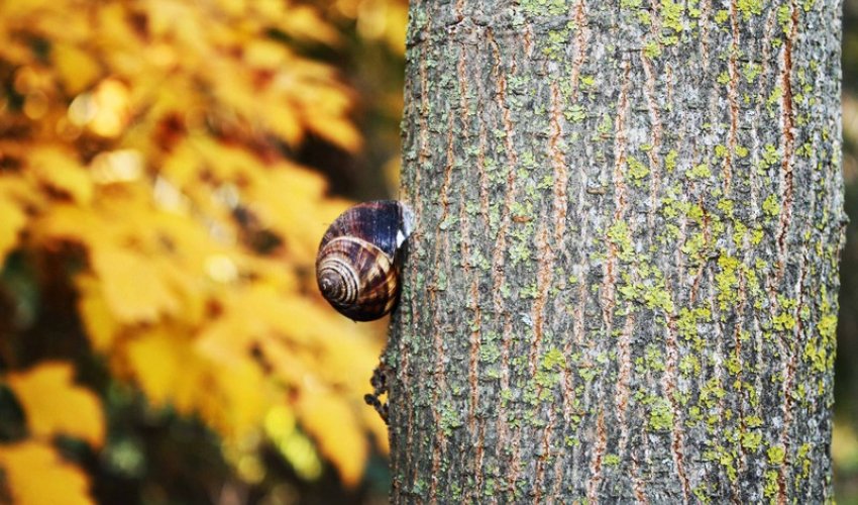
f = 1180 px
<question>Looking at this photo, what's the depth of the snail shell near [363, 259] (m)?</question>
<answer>approximately 0.358 metres</answer>
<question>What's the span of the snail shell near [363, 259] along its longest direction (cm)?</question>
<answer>approximately 3.7 centimetres</answer>
